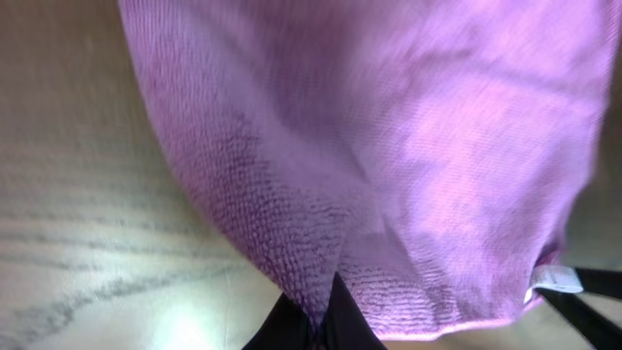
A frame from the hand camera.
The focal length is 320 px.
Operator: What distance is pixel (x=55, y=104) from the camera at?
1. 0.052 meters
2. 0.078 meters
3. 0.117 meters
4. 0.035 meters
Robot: 3
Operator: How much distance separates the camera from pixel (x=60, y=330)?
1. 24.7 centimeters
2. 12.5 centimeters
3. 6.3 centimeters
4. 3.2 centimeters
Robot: 2
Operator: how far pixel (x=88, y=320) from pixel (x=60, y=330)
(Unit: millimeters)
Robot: 10 millimeters
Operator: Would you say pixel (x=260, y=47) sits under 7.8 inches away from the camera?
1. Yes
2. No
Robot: 1
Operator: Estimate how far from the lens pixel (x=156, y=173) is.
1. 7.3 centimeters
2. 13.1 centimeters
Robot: 2
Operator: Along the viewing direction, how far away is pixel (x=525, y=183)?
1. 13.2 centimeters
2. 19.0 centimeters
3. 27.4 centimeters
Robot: 2
